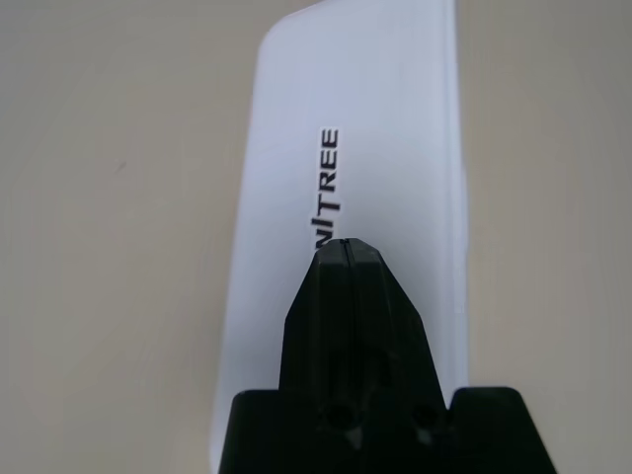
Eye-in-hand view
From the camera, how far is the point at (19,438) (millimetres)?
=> Roughly 167 mm.
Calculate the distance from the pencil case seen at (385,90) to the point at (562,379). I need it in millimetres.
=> Looks like 118 mm.
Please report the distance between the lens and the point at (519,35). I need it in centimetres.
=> Roughly 17.2 cm from the viewpoint.
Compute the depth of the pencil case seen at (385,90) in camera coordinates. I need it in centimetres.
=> The camera is 14.2 cm from the pencil case seen at (385,90).
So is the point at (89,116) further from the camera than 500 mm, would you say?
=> No.
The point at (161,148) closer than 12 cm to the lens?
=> No.
